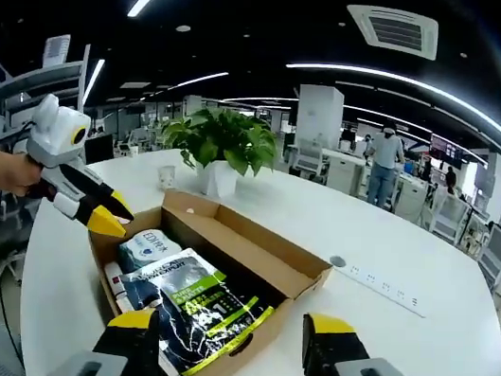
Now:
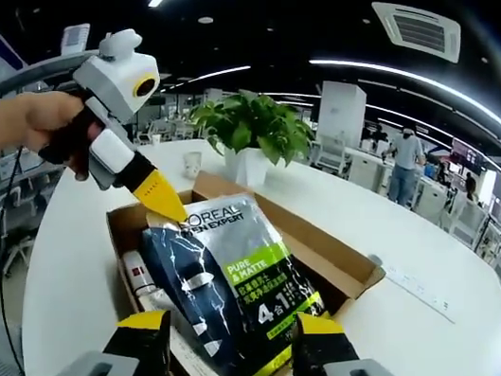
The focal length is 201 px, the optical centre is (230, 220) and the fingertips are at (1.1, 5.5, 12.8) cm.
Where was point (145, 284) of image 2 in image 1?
[123, 290]
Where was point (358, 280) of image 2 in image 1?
[313, 281]
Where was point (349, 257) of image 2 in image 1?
[306, 260]
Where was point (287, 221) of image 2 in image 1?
[250, 229]
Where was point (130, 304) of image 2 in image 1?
[110, 309]
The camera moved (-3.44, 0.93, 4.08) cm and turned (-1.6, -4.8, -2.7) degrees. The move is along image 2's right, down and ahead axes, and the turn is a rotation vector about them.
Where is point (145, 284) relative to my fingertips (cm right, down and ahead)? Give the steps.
Match in image 1: (123, 290)
Lens distortion: too large to triangulate
Depth ~ 22.1 cm
Right of the camera ~ -10.4 cm
Down from the camera ~ 7.8 cm
Offset = (right, down, depth) - fingertips = (-10.4, 7.8, 22.1) - (1.1, 5.5, 12.8) = (-11.5, 2.3, 9.3) cm
Would the fingertips close on that exact spot? no
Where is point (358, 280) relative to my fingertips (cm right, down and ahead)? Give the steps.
Match in image 1: (313, 281)
Lens distortion: too large to triangulate
Depth ~ 25.9 cm
Right of the camera ~ 20.2 cm
Down from the camera ~ 9.5 cm
Offset = (right, down, depth) - fingertips = (20.2, 9.5, 25.9) - (1.1, 5.5, 12.8) = (19.1, 4.0, 13.1) cm
Would the fingertips close on that exact spot? no
